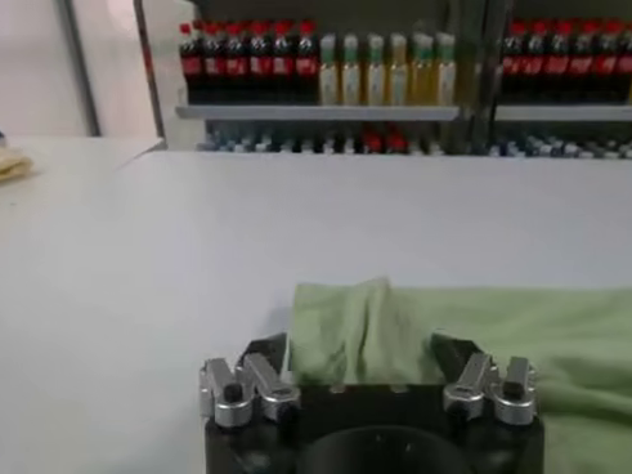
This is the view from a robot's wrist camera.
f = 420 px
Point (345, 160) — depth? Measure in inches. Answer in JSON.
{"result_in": 21.6}

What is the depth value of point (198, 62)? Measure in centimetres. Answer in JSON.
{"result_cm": 127.3}

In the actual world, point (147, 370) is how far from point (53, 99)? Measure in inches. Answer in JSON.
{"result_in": 82.0}

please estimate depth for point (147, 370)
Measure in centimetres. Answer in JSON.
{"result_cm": 23.8}

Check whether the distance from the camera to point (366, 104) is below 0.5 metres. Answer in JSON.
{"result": false}

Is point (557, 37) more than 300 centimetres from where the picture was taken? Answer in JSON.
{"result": false}

